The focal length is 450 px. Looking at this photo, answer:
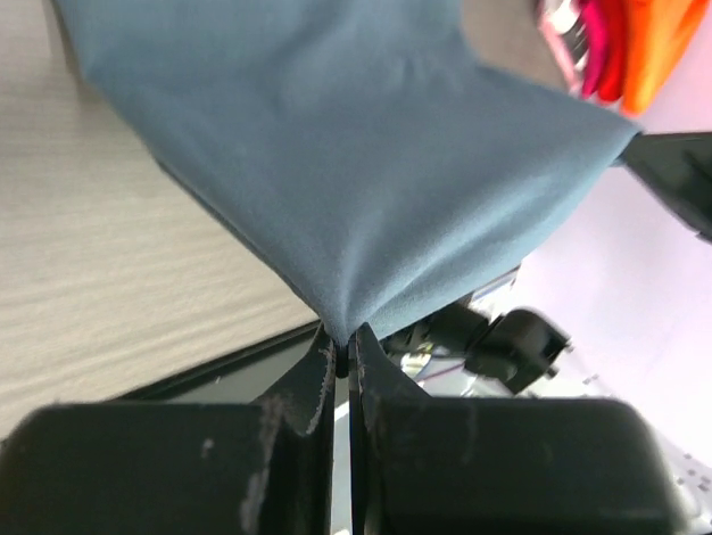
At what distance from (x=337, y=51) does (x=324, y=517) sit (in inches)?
9.56

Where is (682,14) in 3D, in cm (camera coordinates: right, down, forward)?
(35.9, -27.8, 48.7)

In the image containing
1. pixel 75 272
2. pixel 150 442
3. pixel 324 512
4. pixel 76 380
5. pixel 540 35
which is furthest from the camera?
pixel 540 35

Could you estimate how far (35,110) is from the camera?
0.173 meters

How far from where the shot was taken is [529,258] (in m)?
0.789

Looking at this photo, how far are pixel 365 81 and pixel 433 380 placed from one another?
52.4 cm

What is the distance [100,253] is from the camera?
21.5 centimetres

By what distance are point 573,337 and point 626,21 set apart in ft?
1.675

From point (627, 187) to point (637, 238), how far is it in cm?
7.9

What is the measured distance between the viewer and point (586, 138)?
0.794 ft

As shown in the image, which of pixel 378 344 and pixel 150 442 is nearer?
pixel 150 442

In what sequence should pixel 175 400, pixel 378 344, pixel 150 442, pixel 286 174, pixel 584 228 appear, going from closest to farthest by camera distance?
1. pixel 150 442
2. pixel 378 344
3. pixel 286 174
4. pixel 175 400
5. pixel 584 228

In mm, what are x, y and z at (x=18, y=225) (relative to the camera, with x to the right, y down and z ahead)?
(-141, -17, 184)

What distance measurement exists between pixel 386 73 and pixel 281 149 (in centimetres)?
11.2

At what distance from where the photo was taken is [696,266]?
24.79 inches

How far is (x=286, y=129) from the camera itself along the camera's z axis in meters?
0.208

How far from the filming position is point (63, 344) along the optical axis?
0.219 m

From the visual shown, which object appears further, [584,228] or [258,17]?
[584,228]

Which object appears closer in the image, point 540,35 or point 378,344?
point 378,344

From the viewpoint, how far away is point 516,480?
3.0 centimetres

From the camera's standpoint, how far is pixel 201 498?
29 mm

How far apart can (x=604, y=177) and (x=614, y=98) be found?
154 millimetres

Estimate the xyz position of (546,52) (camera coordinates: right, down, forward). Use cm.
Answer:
(22.4, -25.2, 52.2)
